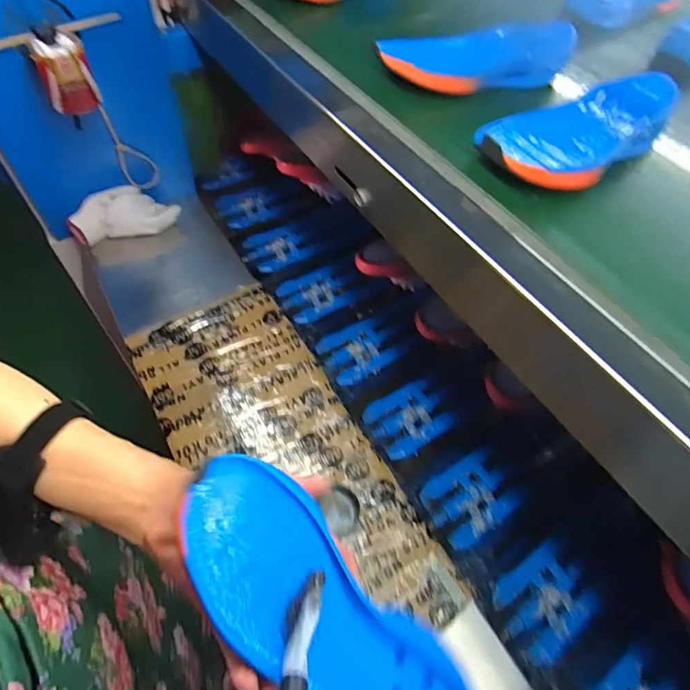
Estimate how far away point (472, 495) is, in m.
0.638
